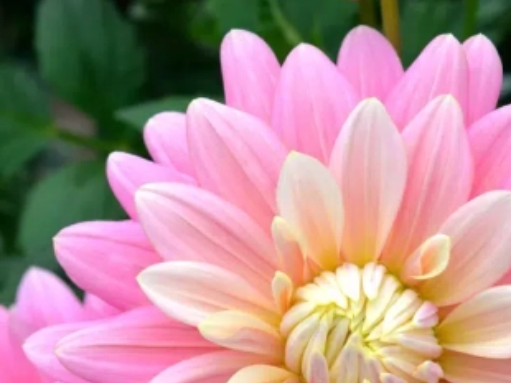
Operator: What's the distance between the flower stem located at x=391, y=18 and the pink dahlia flower located at x=365, y=360 in mm?
Robot: 90
Operator: Find the distance between the yellow center floret located at x=361, y=339 and the camera. Answer in mm.
Robot: 305
Operator: Guess how far the pink petal located at x=431, y=177 is from the lens. Answer in mm.
Robot: 305
Operator: From the camera's point of view, how much farther is the flower stem located at x=391, y=18 than the pink dahlia flower located at x=365, y=360 in mm?
Robot: 51
Operator: Give the depth of the point at x=246, y=172 relative to the camera. Answer in mm.
Robot: 308
Operator: What's the z-distance of the point at x=338, y=377 from the camera in mm?
Robot: 307
Operator: Quick one: depth of the point at x=188, y=238 in mm?
Robot: 304
